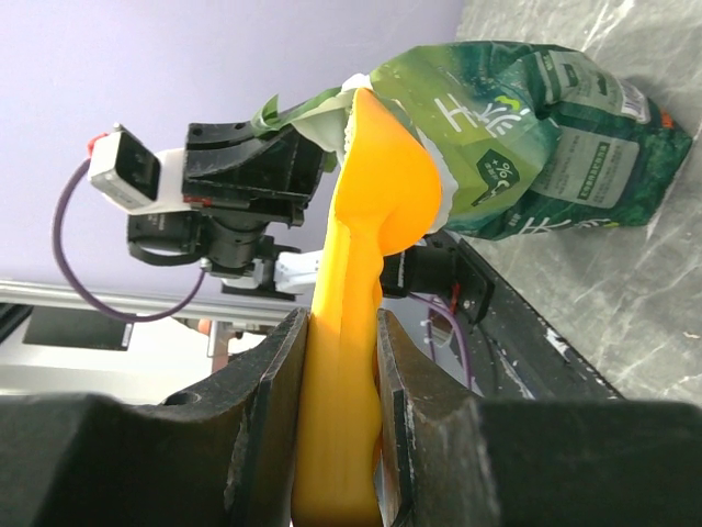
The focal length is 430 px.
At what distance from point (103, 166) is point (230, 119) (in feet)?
1.567

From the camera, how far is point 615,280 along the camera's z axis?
1.039 ft

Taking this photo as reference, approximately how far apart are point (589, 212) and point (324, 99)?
0.199 metres

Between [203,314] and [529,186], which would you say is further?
[203,314]

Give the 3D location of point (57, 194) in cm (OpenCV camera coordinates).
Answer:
(-52.4, -11.5, 74.1)

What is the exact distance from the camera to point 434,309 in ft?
1.824

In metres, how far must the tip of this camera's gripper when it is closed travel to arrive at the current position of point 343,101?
0.159

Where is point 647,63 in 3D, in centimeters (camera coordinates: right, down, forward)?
(21.1, -14.5, 31.2)

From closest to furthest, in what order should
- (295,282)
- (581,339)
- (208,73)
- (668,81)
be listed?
(668,81) → (581,339) → (295,282) → (208,73)

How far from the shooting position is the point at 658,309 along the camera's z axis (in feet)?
0.919

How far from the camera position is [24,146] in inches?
27.74

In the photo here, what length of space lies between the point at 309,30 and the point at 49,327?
788 mm

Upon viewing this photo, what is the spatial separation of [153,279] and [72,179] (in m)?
0.520

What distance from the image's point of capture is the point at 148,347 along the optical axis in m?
3.054

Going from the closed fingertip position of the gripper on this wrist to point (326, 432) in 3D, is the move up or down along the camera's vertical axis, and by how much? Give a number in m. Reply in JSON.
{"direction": "down", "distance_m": 0.024}

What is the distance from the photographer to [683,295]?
0.264 m

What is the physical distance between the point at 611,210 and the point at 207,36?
652 millimetres

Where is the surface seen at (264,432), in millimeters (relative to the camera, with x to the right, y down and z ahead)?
(-16, 29, 73)

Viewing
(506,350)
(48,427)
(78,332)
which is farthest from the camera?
(78,332)

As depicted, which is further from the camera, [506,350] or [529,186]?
[506,350]

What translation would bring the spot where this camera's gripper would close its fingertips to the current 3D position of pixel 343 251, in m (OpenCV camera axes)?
(0.000, -0.022, 0.005)

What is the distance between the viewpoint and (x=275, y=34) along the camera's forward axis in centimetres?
69.5

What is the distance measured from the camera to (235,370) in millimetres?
88

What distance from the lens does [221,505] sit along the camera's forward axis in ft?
0.198

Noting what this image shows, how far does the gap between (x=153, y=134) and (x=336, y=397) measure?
0.747 meters

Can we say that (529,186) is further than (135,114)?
No

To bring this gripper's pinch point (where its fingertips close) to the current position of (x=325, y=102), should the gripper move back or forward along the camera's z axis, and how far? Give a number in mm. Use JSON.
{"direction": "forward", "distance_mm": 113}
